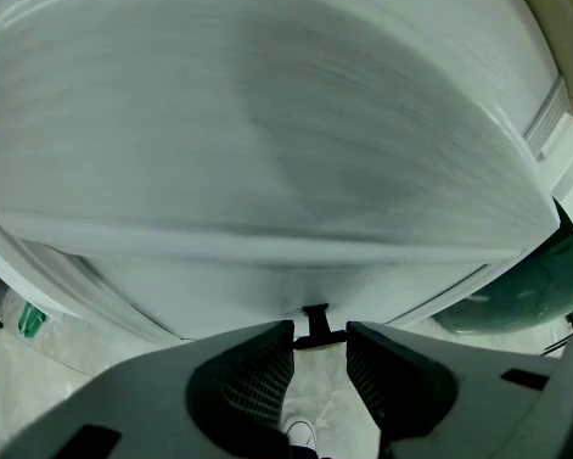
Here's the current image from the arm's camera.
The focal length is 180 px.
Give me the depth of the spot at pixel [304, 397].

45.3cm

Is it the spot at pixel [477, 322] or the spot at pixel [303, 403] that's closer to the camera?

the spot at pixel [303, 403]

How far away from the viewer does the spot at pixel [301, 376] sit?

48.5cm

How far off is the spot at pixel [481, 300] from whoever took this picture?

43.7cm

